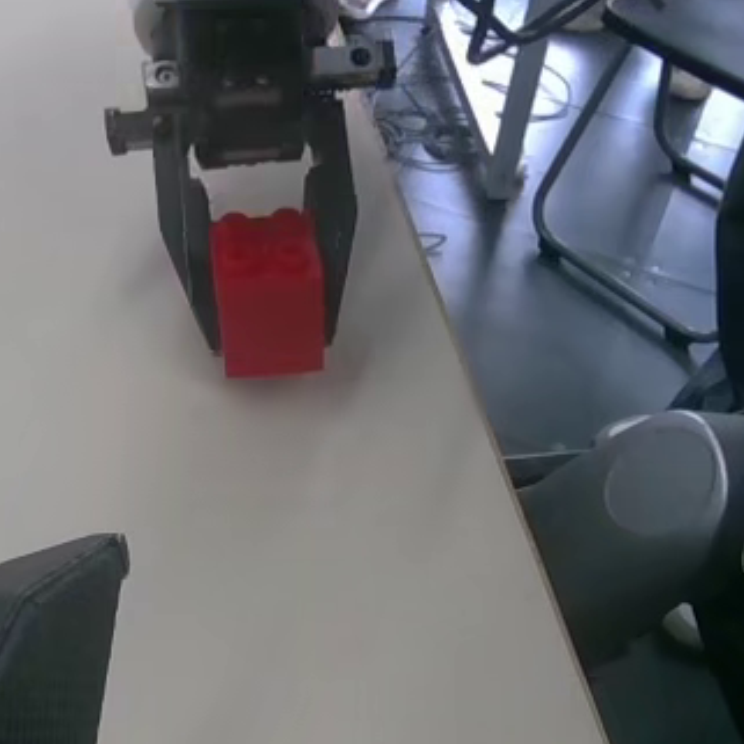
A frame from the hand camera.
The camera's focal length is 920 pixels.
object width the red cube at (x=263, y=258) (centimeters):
3.0
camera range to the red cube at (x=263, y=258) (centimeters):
25.6
